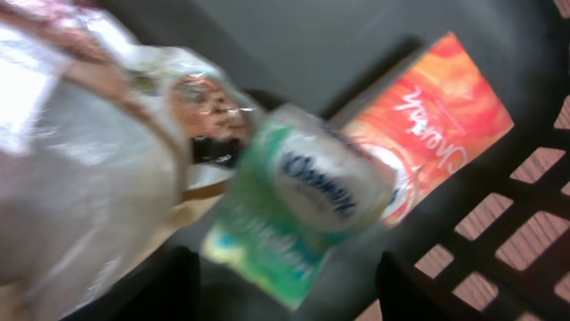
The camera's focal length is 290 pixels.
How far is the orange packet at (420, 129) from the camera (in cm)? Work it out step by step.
Actual size ≈ 4.7 cm
Edge pixels: (387, 89), (455, 171)
Size in the image = sqrt((455 - 387)^2 + (171 - 89)^2) = 107 px
Distance from the camera = focal length * actual size / size in the image = 290 * 4.7 / 107 = 12.7 cm
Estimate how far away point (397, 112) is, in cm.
12.2
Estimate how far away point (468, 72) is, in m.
0.12
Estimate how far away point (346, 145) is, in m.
0.11
